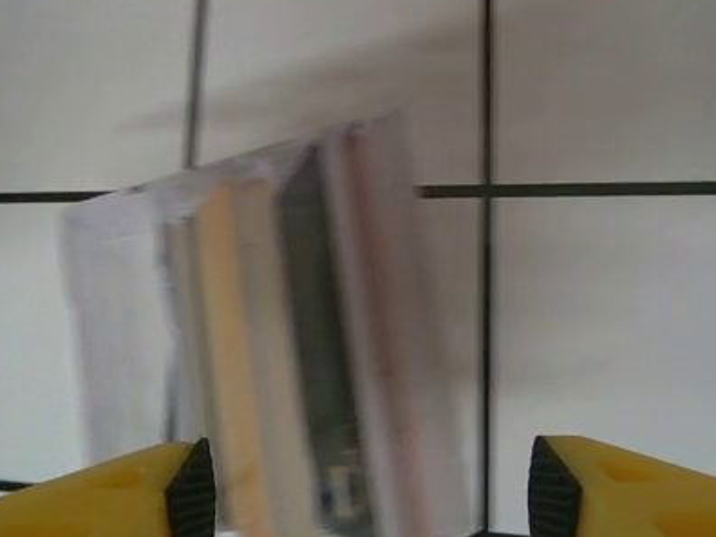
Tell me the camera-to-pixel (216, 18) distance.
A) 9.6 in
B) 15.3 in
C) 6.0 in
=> A) 9.6 in
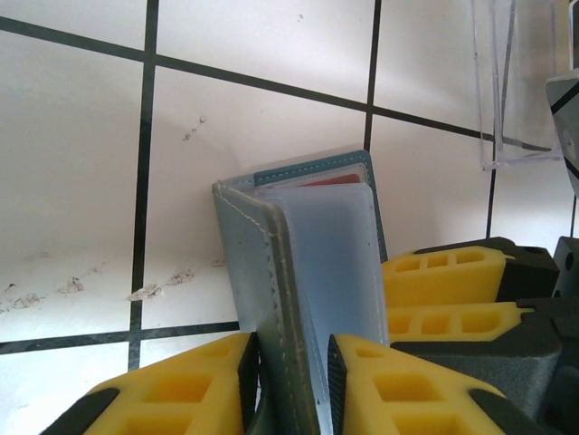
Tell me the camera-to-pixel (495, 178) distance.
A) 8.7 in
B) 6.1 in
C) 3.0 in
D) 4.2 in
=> A) 8.7 in
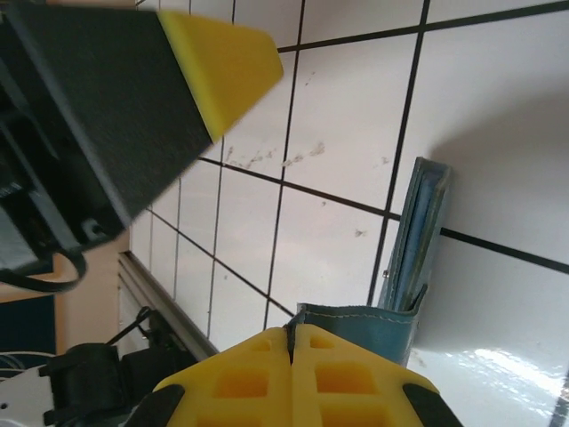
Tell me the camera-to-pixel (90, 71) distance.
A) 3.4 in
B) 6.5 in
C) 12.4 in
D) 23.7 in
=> A) 3.4 in
